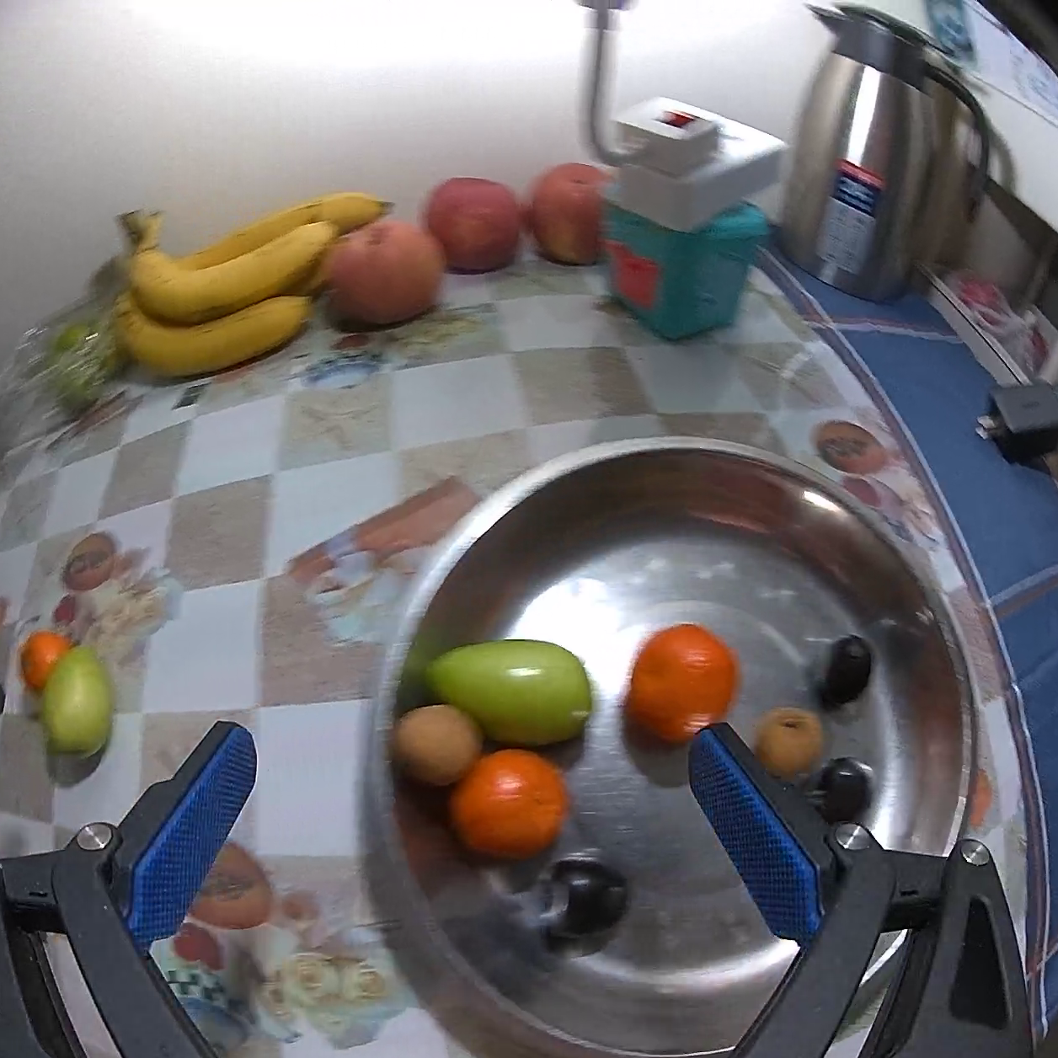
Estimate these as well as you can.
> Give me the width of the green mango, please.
3.5cm or so.
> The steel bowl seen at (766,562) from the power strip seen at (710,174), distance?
Just about 18.8cm.
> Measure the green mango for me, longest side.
Estimated 5.1cm.
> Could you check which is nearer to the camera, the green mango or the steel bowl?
The closer one is the green mango.
